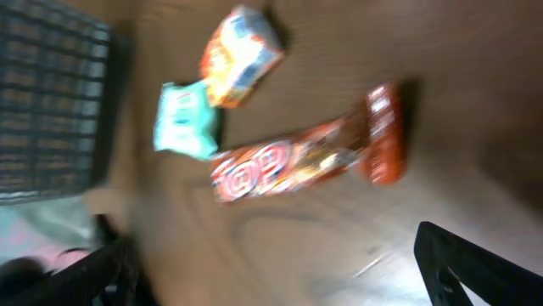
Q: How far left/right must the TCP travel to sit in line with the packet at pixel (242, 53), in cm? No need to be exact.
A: Roughly 2 cm to the left.
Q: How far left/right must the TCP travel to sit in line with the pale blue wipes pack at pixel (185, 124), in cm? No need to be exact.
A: Roughly 9 cm to the left.
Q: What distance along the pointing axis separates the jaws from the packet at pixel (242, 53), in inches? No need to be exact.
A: 6 in or so.
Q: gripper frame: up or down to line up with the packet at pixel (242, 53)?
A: Move up.
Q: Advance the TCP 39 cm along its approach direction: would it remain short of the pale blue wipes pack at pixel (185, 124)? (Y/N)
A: N
